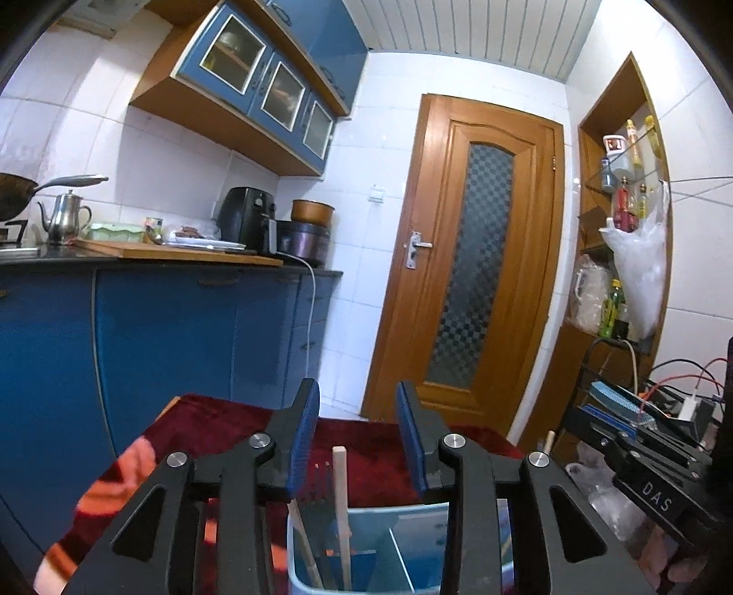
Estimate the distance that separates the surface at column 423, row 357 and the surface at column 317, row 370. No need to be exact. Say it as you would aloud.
twenty-four inches
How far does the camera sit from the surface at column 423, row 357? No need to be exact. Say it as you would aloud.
fifty-four inches
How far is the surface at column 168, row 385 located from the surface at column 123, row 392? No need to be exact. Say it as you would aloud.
six inches
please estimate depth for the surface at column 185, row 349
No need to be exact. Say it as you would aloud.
twenty-five inches
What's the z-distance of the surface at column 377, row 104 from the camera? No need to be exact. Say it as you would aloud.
fifty-three inches
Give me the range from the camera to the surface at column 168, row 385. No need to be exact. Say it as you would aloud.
twenty-three inches
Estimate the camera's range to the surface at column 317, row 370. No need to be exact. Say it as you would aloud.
sixty-two inches
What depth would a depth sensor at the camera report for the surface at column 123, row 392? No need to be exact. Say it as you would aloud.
seventeen inches
